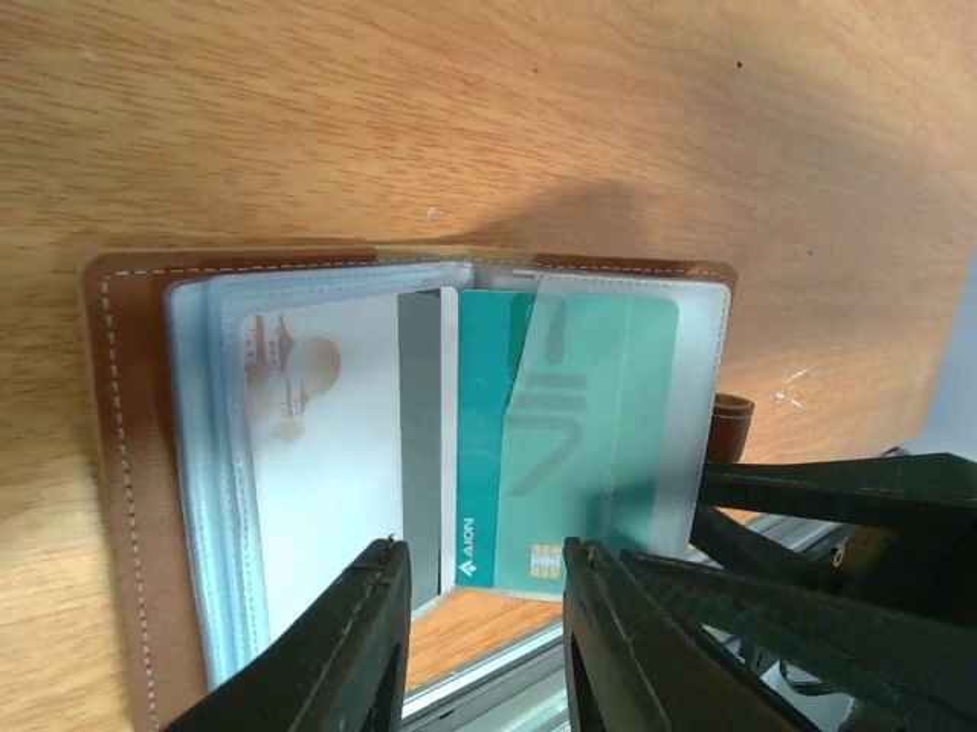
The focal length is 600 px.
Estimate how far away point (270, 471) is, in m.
0.12
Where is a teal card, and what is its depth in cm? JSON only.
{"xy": [565, 377], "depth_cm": 14.9}
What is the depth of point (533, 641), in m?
0.22
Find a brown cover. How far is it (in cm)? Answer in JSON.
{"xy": [124, 282], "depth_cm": 10.4}
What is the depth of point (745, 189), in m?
0.24
